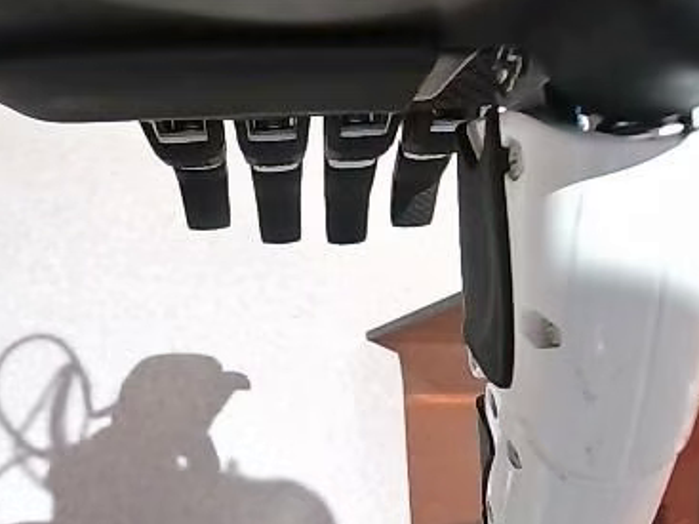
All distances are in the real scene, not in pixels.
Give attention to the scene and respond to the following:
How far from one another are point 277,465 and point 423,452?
147 mm

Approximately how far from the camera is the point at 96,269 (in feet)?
1.907

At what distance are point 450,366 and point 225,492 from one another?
0.875ft

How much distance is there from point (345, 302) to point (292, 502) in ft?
0.690

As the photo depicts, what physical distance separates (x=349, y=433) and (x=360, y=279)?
168 millimetres

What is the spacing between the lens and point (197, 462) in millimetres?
535

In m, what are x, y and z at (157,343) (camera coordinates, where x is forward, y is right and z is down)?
(0.569, -0.183, 0.078)

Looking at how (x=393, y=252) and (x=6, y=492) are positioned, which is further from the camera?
(x=393, y=252)

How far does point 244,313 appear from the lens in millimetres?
612

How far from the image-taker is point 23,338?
1.749ft

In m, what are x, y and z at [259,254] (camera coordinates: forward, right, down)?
(0.646, -0.096, -0.007)

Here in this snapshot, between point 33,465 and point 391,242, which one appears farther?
point 391,242

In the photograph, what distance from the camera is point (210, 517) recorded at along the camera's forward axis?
0.519 metres

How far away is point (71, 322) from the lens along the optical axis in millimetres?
552

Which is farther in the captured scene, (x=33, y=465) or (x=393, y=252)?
(x=393, y=252)

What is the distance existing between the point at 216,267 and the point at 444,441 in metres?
0.290

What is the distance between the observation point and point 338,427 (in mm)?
590

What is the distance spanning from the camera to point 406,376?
0.637m

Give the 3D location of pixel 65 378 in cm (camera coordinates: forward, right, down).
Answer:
(53.0, -25.4, 10.4)

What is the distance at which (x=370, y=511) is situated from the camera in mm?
565
